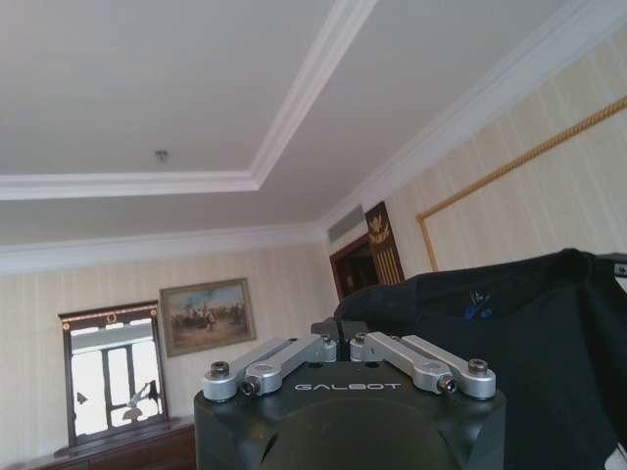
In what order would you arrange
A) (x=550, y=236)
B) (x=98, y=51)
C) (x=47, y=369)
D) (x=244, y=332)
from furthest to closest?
(x=244, y=332), (x=47, y=369), (x=550, y=236), (x=98, y=51)

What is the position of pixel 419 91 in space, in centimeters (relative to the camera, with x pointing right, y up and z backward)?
(60.1, 85.1, -217.8)

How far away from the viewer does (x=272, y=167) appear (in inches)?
107.16

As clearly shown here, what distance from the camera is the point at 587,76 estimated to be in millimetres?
1743

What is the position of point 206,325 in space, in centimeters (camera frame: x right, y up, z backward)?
(-98.1, -76.9, -351.7)

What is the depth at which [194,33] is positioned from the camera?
63.15 inches

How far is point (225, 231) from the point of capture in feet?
12.648

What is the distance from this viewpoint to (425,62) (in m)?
1.920

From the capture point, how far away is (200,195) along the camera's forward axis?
114.69 inches

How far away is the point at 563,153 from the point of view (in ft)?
6.126

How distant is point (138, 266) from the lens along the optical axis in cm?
345.2

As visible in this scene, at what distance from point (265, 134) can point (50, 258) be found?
217.4 centimetres

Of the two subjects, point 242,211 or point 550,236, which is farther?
point 242,211

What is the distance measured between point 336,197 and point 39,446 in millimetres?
3047

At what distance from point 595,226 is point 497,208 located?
0.539 metres

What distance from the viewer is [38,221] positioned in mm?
2746

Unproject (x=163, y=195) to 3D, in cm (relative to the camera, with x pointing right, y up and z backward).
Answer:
(-108.5, 33.1, -277.3)

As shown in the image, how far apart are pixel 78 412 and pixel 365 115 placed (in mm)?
3020

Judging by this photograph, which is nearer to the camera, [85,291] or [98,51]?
[98,51]

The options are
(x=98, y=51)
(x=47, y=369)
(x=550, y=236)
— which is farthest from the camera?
(x=47, y=369)

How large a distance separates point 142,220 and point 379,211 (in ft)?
6.416

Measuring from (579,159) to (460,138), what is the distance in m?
0.745

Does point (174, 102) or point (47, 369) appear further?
point (47, 369)
